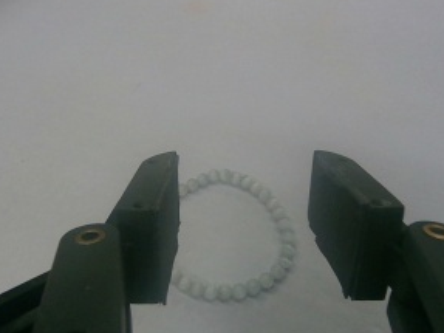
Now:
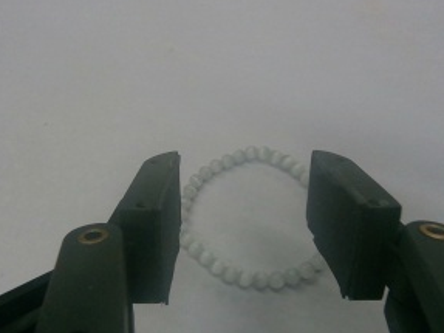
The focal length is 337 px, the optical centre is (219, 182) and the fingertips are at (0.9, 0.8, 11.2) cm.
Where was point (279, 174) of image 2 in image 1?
[247, 196]
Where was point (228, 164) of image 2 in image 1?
[203, 183]
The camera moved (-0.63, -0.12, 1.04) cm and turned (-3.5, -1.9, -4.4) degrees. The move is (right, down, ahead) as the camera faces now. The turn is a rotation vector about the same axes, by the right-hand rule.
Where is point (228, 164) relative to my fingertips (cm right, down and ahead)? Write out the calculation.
Same point in image 1: (203, 183)
Lens distortion: small
With the camera's turn undone = (203, 183) rotated by (3.5, 1.9, 4.4) degrees = (215, 162)
Disparity in x = 215 - 228 = -13 px
Pixels from centre = 215 - 219 = -4 px
Depth = (focal length * move right - pixels from centre * move ahead) / disparity = (337 * (-0.63) - (-4) * 1.04) / (-13) = (-212.31 - (-4.16)) / (-13) = -208.15 / (-13) = 16.0 cm
Right of the camera = (x - centre x) * depth / focal length = (228 - 219) * 16.0 / 337 = 0.4 cm
Down from the camera = (y - centre y) * depth / focal length = (164 - 182) * 16.0 / 337 = -0.9 cm
From the fingertips = (right, down, depth) - fingertips = (0.4, -0.9, 16.0) - (0.9, 0.8, 11.2) = (-0.5, -1.7, 4.8) cm
Between the fingers? no
